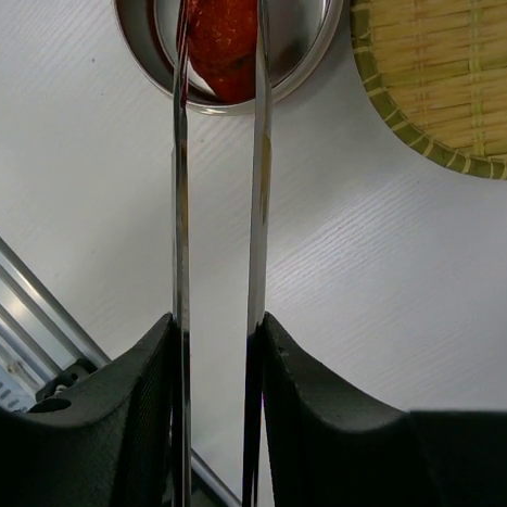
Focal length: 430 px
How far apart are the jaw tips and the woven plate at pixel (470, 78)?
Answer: The woven plate at pixel (470, 78) sits 19 cm from the gripper's fingertips.
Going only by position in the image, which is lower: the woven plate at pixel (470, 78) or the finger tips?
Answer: The finger tips are lower in the image.
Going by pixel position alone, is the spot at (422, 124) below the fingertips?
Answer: No.
